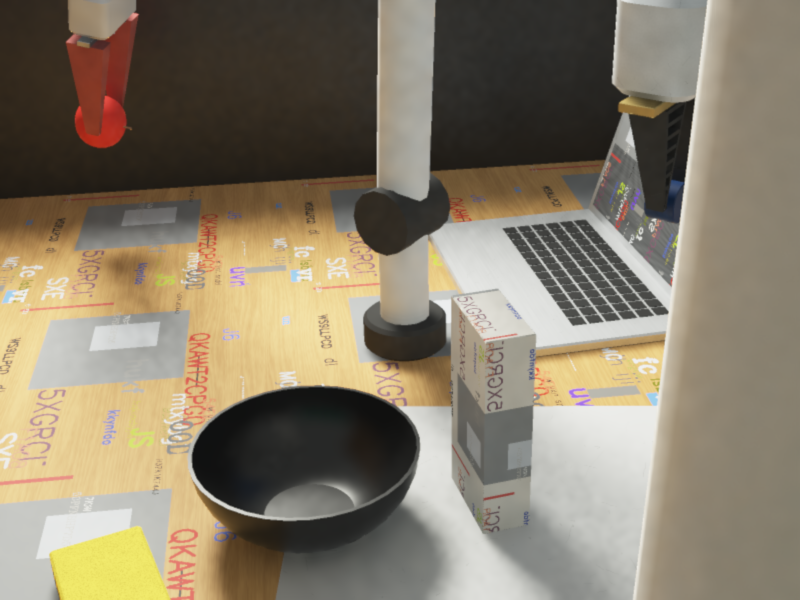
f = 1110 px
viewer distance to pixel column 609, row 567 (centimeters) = 85.7
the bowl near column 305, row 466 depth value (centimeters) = 96.5
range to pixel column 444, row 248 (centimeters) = 135.6
